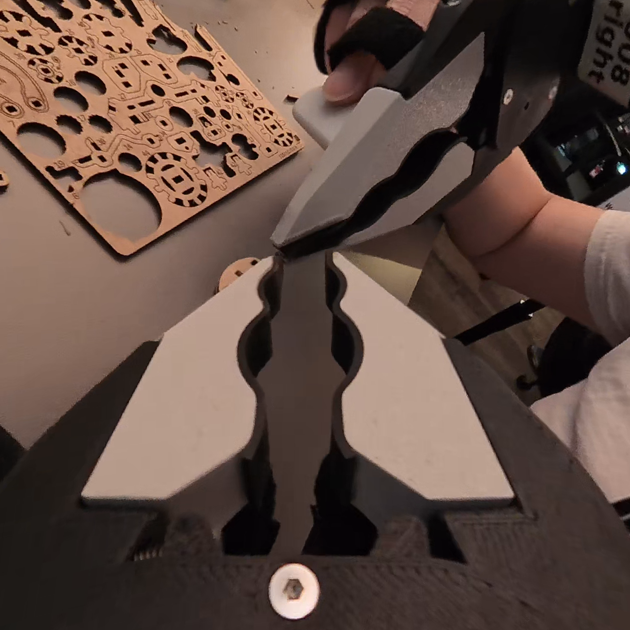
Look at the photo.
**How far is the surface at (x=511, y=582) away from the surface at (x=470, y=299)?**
84.1 inches

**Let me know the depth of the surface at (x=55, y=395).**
5.1 inches

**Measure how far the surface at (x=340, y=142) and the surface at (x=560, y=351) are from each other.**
77.7 inches

